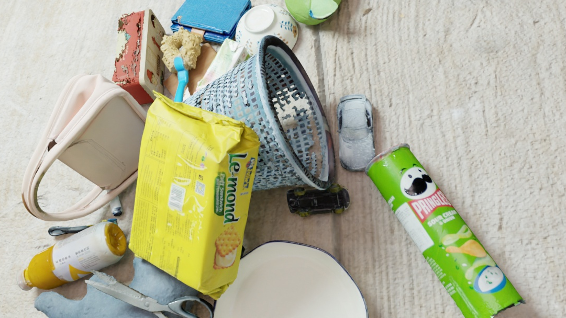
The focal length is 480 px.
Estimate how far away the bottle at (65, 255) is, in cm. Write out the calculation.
Edges: (17, 282), (124, 234)
Real size ~ 18.8 cm
Size in pixels = sqrt((124 - 17)**2 + (282 - 234)**2) = 117 px
Depth = focal length * real size / size in pixels = 480 * 18.8 / 117 = 77.1 cm
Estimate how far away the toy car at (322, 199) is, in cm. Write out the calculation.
Edges: (287, 203), (349, 197)
Real size ~ 9.1 cm
Size in pixels = sqrt((349 - 287)**2 + (203 - 197)**2) = 62 px
Depth = focal length * real size / size in pixels = 480 * 9.1 / 62 = 70.5 cm
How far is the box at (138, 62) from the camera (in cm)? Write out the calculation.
Edges: (147, 9), (140, 104)
Real size ~ 17.8 cm
Size in pixels = sqrt((147 - 140)**2 + (104 - 9)**2) = 95 px
Depth = focal length * real size / size in pixels = 480 * 17.8 / 95 = 89.9 cm
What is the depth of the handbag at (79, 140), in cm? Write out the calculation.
Edges: (110, 80), (45, 221)
Real size ~ 24.5 cm
Size in pixels = sqrt((110 - 45)**2 + (221 - 80)**2) = 155 px
Depth = focal length * real size / size in pixels = 480 * 24.5 / 155 = 75.9 cm
